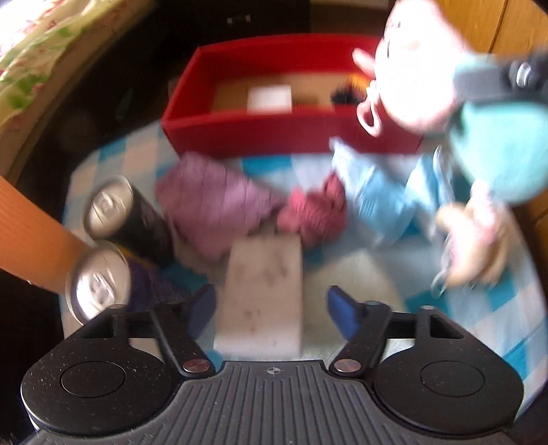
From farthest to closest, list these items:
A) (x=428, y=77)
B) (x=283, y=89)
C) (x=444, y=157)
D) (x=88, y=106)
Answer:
(x=88, y=106) → (x=283, y=89) → (x=444, y=157) → (x=428, y=77)

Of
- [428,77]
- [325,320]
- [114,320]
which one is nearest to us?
[114,320]

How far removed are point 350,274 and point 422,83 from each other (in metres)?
0.166

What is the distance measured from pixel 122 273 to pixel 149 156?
23.2 cm

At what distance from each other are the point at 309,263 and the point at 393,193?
104 mm

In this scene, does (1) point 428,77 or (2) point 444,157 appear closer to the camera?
(1) point 428,77

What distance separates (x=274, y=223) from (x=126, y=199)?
0.134 metres

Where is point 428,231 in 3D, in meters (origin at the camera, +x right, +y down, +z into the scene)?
(0.149, 0.000, 0.214)

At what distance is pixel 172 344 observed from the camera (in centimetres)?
6.8

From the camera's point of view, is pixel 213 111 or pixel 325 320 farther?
pixel 213 111

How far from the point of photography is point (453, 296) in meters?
0.200

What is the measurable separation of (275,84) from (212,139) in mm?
162

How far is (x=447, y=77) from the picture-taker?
86 mm

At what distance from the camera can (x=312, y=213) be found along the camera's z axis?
19.6 centimetres

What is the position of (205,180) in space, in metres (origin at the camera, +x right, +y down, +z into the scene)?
(-0.071, -0.055, 0.258)

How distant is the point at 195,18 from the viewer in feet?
2.249

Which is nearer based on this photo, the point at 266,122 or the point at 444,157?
the point at 266,122

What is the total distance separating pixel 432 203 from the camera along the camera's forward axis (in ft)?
0.690

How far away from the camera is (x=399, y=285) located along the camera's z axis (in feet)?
0.694

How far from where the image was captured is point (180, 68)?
856 millimetres

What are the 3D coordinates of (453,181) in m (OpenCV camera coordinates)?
(0.206, -0.058, 0.237)

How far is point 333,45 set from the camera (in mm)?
290

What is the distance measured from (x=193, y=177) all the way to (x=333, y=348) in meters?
0.215
